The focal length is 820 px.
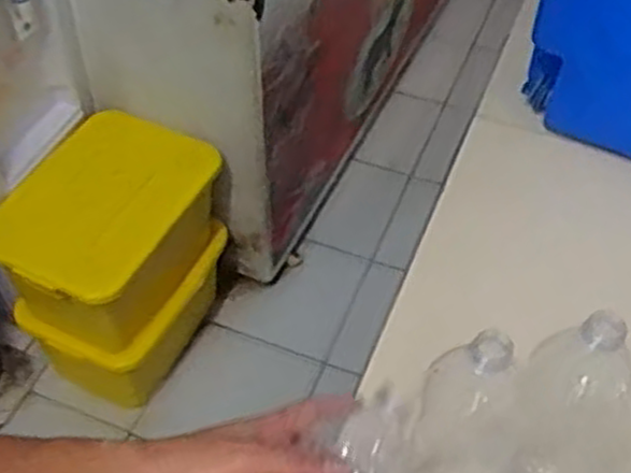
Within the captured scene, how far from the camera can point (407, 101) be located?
2.577 metres

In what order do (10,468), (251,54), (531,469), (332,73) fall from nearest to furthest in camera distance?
(10,468), (531,469), (251,54), (332,73)

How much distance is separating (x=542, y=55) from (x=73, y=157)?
3.003ft

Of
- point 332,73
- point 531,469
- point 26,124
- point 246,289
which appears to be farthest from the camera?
point 246,289

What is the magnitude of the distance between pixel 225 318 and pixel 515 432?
1368 mm

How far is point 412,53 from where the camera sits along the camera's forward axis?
2.610 meters

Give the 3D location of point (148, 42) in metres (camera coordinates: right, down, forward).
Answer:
(-0.303, -0.352, 1.473)

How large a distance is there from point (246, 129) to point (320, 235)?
0.572 metres

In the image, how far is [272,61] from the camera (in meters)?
1.471

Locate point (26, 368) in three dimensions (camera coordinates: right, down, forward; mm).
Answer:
(-654, 298, 1829)

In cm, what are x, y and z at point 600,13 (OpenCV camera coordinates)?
(33.2, -26.0, 96.1)

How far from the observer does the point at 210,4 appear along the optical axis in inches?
53.30

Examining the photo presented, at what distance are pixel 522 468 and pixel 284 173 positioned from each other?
3.750 ft

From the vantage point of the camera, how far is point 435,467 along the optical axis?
2.517ft

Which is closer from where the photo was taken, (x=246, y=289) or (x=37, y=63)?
(x=37, y=63)

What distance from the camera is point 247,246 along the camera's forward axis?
72.79 inches

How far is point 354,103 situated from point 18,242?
1031 millimetres

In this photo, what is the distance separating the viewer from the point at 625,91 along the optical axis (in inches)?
40.27

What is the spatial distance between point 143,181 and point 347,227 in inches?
28.47

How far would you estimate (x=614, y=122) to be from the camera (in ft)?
3.462

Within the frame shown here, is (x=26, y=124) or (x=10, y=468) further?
(x=26, y=124)

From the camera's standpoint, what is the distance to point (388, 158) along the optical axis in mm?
2410

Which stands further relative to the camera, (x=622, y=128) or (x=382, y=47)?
(x=382, y=47)
